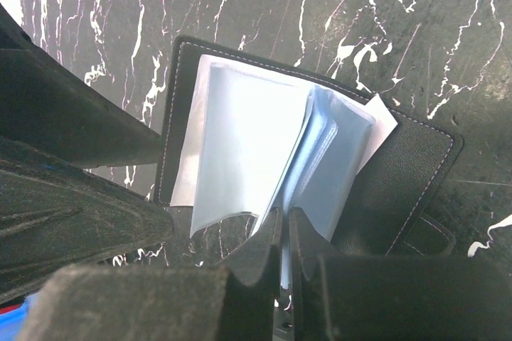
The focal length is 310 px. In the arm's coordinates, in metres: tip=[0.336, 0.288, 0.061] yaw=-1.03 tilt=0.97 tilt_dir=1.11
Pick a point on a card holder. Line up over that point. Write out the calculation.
Card holder: pixel (400, 177)
Going straight down, the gripper lands at: (332, 199)
Gap right in the image ≈ 0.040 m
Gap up in the image ≈ 0.016 m
Image right, in the arm's axes = (cos(yaw), sin(yaw)) = (cos(-1.03), sin(-1.03)) = (0.515, -0.857)
Image up, in the arm's axes = (-sin(yaw), cos(yaw)) = (0.857, 0.515)
Move = gap right · image right + gap up · image up = 0.040 · (0.515, -0.857) + 0.016 · (0.857, 0.515) = (0.034, -0.026) m
New position = tip + move = (0.336, 0.288) + (0.034, -0.026) = (0.370, 0.262) m
Distance to move = √(0.034² + (-0.026)²) = 0.043 m
Lined up to begin with (within 0.02 m)? 0.043 ≥ 0.02, so no
